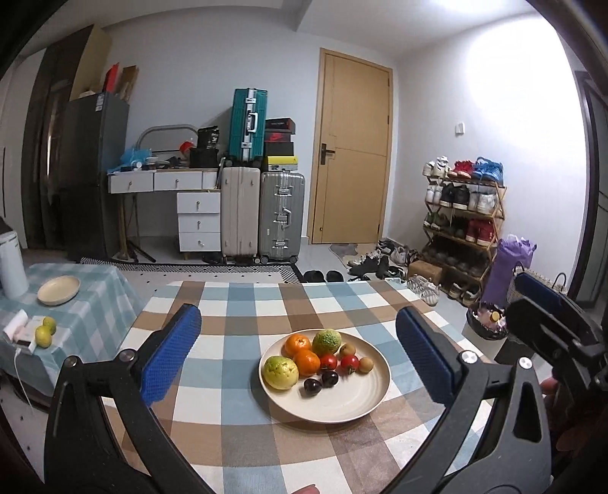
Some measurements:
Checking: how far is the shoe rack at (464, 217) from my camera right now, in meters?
1.53 m.
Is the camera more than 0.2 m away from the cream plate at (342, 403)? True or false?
True.
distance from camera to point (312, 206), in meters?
2.61 m.
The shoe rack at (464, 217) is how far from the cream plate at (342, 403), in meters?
1.82 m.
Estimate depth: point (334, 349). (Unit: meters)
0.37 m.
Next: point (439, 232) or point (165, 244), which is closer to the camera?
Point (439, 232).
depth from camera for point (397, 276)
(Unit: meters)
1.75 m.
